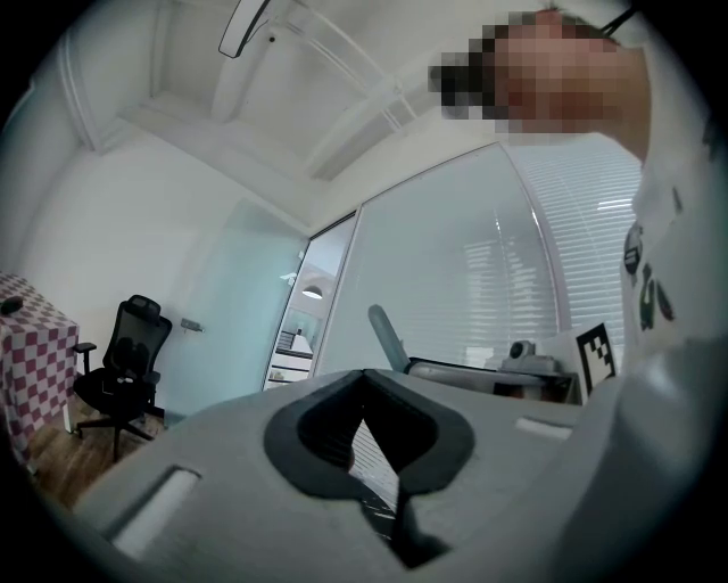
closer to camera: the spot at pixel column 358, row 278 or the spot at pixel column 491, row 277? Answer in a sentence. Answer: The spot at pixel column 491, row 277 is closest.
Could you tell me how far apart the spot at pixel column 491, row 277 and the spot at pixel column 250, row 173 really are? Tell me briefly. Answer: Around 8.5 feet.
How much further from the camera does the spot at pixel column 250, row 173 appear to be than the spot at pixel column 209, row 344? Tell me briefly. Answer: Close to 1.3 feet.
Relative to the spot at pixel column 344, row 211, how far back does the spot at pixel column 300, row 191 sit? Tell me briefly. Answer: 2.0 feet, approximately.
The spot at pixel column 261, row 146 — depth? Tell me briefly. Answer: 5.6 feet.
